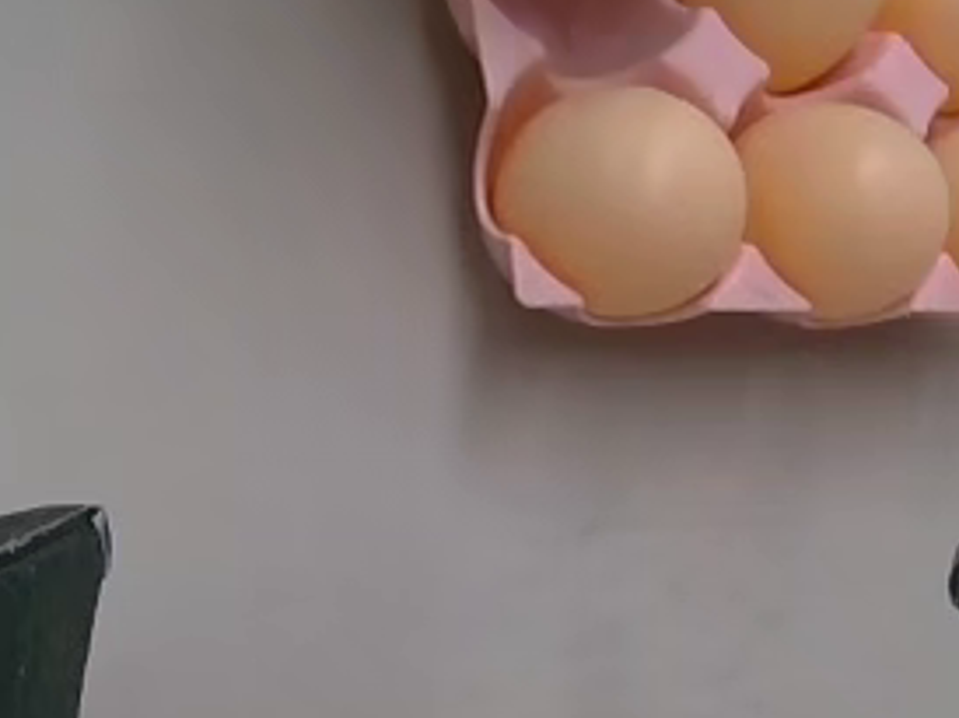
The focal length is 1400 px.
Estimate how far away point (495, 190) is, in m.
0.229
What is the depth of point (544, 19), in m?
0.237
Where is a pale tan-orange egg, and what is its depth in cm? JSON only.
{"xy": [617, 187], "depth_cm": 21.7}
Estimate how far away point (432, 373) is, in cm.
23.2
